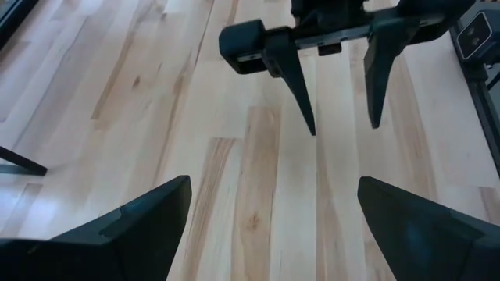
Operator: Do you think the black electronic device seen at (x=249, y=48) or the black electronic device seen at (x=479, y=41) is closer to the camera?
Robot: The black electronic device seen at (x=249, y=48)
